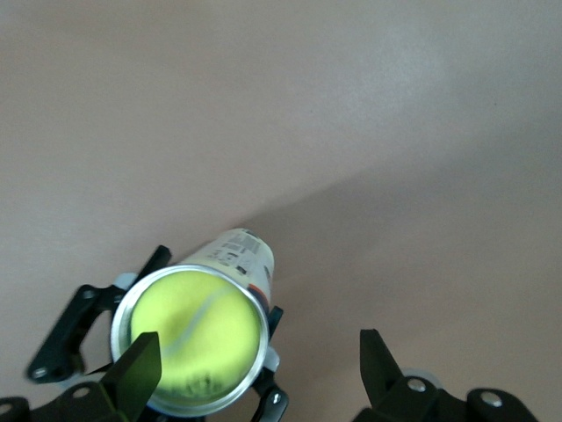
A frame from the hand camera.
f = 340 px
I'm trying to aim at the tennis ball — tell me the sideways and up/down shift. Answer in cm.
left: 2.9 cm, up: 0.3 cm
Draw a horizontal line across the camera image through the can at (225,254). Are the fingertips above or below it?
below
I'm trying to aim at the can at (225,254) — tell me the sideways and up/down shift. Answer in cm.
left: 2.4 cm, up: 2.9 cm
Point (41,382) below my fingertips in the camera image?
yes
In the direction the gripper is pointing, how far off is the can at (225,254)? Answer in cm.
roughly 4.6 cm
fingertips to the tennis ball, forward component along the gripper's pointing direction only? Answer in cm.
roughly 1.1 cm
